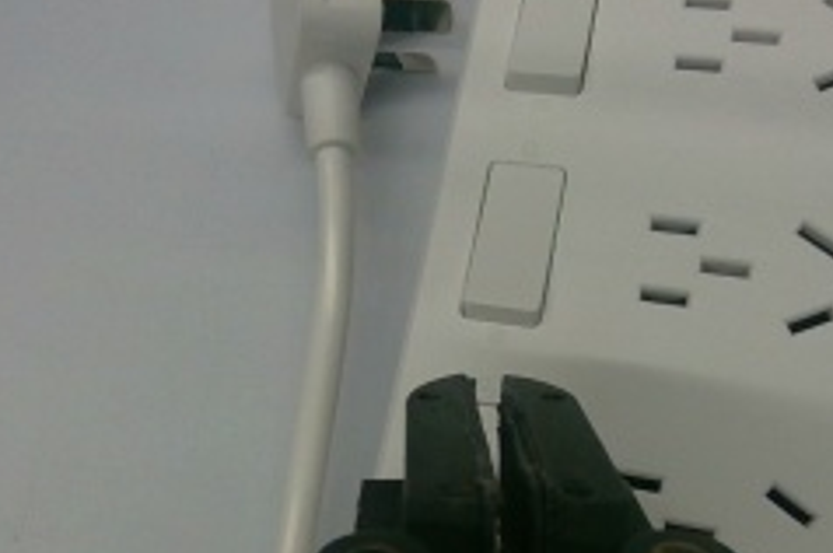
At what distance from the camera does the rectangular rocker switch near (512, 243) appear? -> 13.2 cm
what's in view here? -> A dark two-fingered gripper over a white power strip with switches and sockets, with a white plug and its cord on the left, all on a pale surface.
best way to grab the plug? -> Hold it by the solid plug body and don't pull on the cord.
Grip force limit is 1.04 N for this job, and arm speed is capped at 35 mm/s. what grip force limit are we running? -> The grip force limit is 1.04 N.
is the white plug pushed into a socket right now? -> No, it's out of the sockets, with its prongs showing.
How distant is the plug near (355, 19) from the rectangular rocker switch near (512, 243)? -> 5.4 cm
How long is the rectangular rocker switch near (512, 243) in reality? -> 2.9 cm
